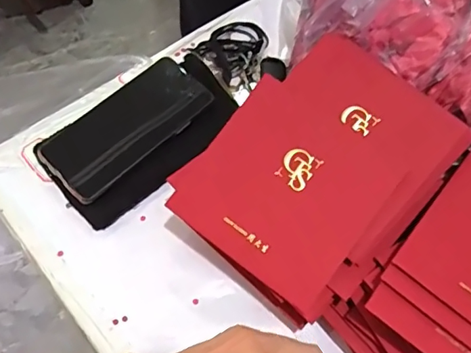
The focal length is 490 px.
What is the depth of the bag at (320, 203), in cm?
39.0
